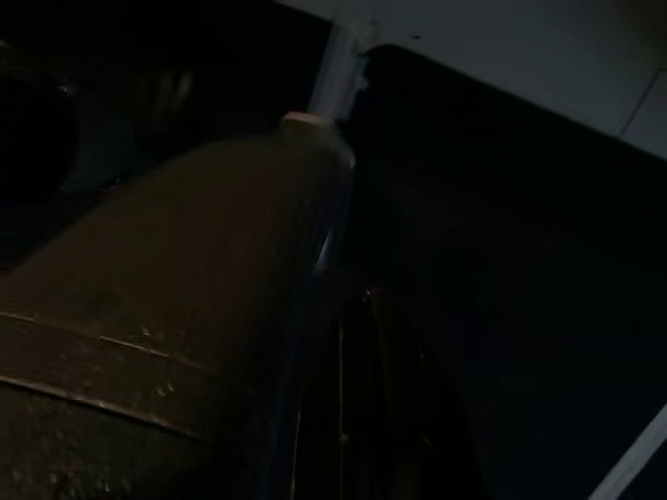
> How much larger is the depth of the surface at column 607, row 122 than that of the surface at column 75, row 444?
46.1 cm.
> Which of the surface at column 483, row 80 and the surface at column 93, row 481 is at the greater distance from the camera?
The surface at column 483, row 80.
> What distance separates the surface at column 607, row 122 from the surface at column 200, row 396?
61.0 cm.
